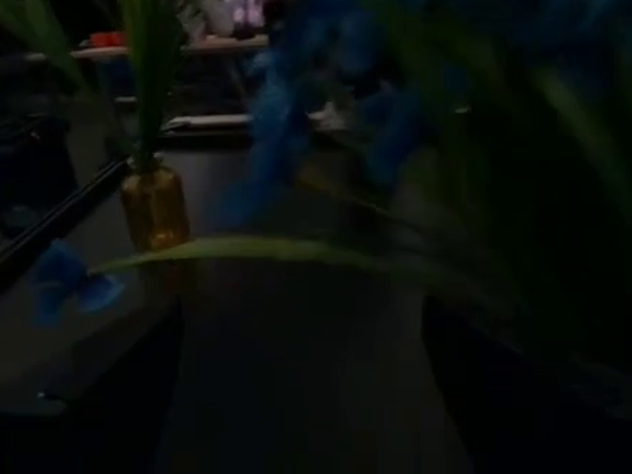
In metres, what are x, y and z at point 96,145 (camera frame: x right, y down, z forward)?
(-1.694, -0.712, 3.367)

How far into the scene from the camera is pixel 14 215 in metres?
2.212

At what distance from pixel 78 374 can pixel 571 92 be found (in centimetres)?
11.0

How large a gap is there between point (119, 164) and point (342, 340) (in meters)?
0.490

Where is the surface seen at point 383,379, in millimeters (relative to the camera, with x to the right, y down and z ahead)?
(45, 96, 313)

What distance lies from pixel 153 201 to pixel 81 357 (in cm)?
40.5

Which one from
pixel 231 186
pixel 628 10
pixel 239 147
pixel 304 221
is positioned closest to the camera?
pixel 628 10

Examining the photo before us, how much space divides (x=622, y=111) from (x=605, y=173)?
13 mm

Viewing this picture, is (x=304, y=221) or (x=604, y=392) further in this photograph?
(x=304, y=221)

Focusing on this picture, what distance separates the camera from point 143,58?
1.263 ft

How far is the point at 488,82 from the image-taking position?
108 mm

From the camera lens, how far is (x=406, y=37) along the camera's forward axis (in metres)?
0.109

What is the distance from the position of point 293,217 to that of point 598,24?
1.414ft

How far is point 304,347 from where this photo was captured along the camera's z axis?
0.341 m

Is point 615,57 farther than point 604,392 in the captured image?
Yes

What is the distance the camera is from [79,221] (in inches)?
21.36

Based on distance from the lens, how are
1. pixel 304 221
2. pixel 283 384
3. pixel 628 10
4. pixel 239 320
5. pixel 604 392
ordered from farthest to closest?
pixel 304 221 → pixel 239 320 → pixel 283 384 → pixel 628 10 → pixel 604 392

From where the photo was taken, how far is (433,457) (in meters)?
0.264

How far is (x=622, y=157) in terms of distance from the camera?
106 mm

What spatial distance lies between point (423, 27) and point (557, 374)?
0.079 metres

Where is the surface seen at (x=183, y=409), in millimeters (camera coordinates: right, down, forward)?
(-88, 114, 294)

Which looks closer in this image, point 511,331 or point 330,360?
point 511,331

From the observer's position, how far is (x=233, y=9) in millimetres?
3046
